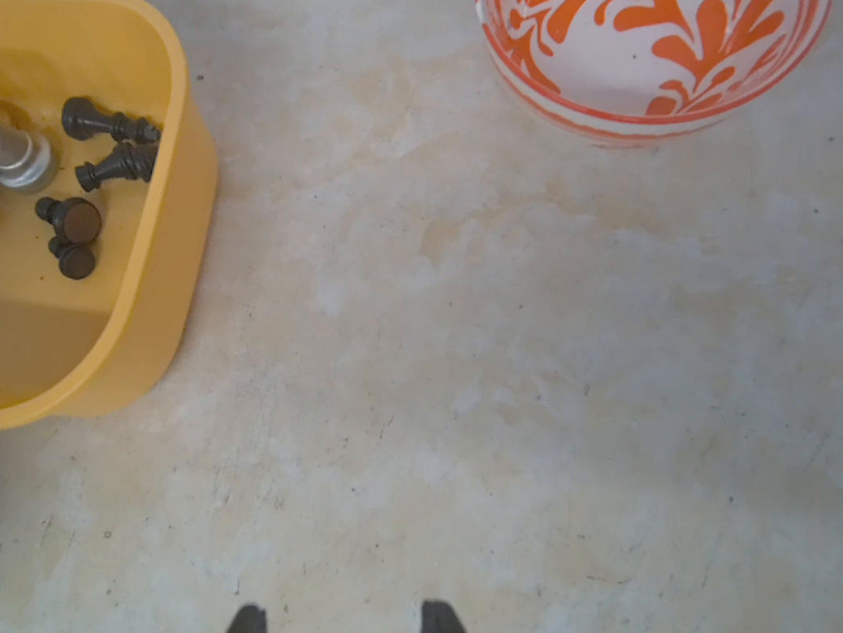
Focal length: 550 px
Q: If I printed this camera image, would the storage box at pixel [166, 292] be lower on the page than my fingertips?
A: no
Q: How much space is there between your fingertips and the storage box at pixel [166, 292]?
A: around 14.8 cm
